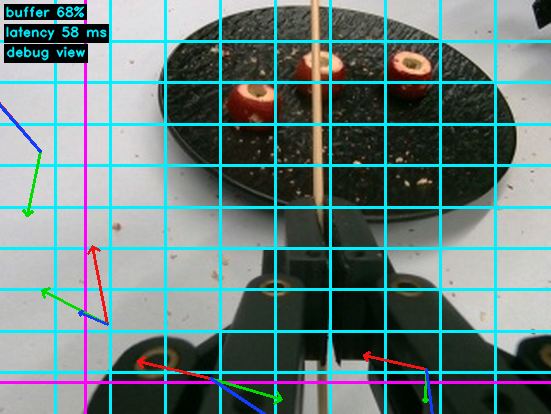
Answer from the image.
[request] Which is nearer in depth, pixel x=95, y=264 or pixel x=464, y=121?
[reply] Pretty sure it's pixel x=95, y=264.
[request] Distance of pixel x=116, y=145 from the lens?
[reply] Pixel x=116, y=145 sits about 20.8 centimeters away.
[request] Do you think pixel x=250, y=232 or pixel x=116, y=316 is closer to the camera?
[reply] Going with pixel x=116, y=316.
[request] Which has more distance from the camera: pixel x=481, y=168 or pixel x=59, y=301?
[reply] Pixel x=481, y=168.
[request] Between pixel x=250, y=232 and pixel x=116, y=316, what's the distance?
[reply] 6.7 centimeters
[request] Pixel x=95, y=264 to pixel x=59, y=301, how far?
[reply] 1.9 centimeters or so.
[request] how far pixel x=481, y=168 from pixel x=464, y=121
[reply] Close to 4.6 centimeters.
